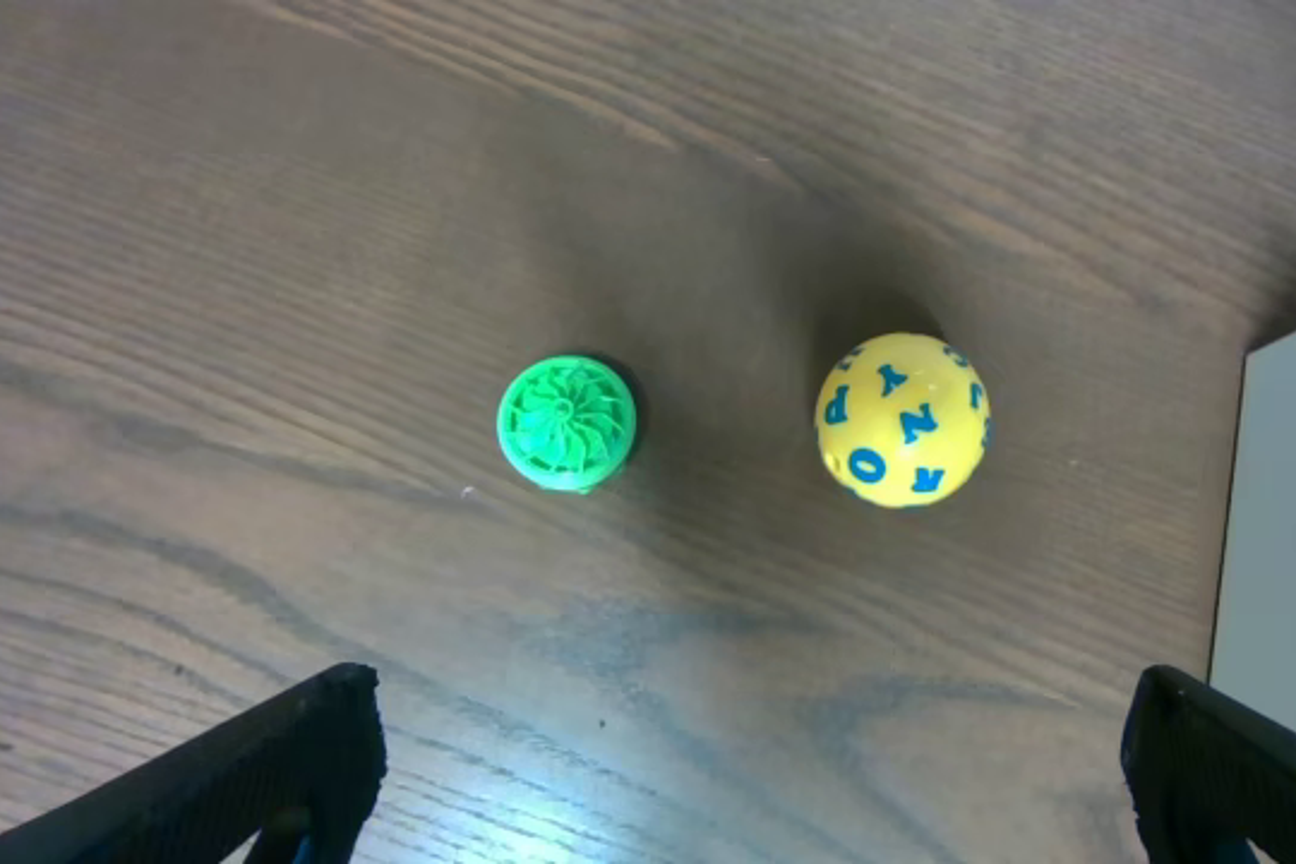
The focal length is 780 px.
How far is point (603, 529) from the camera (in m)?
0.311
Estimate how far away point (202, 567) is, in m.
0.293
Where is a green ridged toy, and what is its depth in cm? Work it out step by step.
Pixel: (570, 404)
Endpoints: (519, 471), (616, 374)
Size in the image = √((616 − 519)² + (471 − 374)²) = 137 px
Physical size ≈ 5.2 cm
Depth = focal length × physical size ÷ size in the image = 780 × 5.2 ÷ 137 = 29.6 cm
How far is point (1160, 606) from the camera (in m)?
0.325
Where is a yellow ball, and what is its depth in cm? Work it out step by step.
Pixel: (906, 423)
Endpoints: (817, 421), (990, 421)
Size in the image = 990 − 817 = 173 px
Physical size ≈ 6.1 cm
Depth = focal length × physical size ÷ size in the image = 780 × 6.1 ÷ 173 = 27.5 cm
